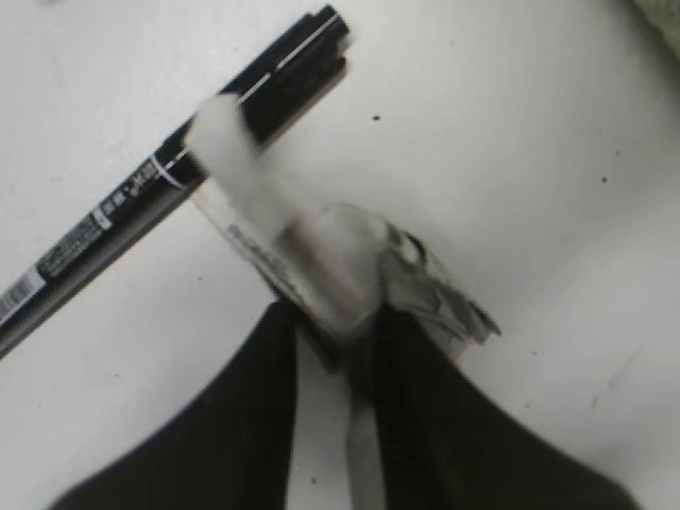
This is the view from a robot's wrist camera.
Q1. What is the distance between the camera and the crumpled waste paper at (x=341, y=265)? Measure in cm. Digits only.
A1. 11.1

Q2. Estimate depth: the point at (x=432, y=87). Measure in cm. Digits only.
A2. 11.4

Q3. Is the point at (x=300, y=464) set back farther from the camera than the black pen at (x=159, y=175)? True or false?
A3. True

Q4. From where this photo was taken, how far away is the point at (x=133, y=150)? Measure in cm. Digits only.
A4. 11.5

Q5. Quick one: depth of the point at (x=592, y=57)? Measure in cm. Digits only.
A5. 11.4

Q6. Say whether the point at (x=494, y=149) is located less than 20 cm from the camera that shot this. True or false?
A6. True

